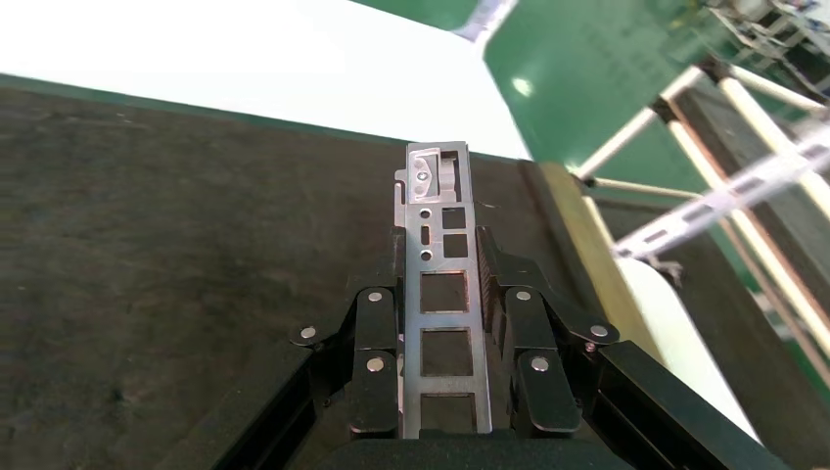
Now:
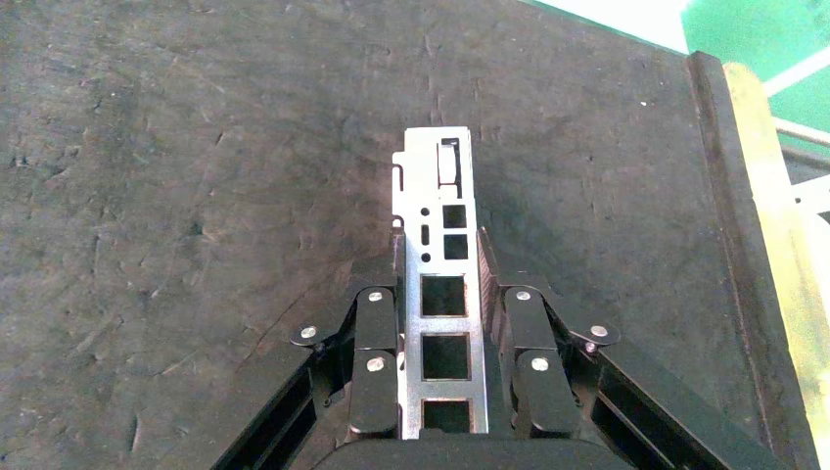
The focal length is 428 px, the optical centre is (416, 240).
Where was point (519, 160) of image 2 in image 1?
hidden
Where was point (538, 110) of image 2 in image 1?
hidden
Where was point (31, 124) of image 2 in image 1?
out of view
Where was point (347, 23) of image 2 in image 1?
[242, 184]
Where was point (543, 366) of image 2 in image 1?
on the gripper
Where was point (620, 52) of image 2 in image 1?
hidden
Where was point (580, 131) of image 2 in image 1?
hidden
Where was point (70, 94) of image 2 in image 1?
out of view
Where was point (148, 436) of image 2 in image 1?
out of view
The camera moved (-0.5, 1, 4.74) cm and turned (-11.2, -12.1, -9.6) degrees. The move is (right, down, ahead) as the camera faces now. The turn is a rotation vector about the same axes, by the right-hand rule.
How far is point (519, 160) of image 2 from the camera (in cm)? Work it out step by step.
Match in image 1: hidden, so can't triangulate
Depth by eye: about 21.9 cm
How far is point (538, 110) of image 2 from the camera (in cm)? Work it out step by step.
Match in image 1: hidden, so can't triangulate
Depth by eye: about 23.3 cm
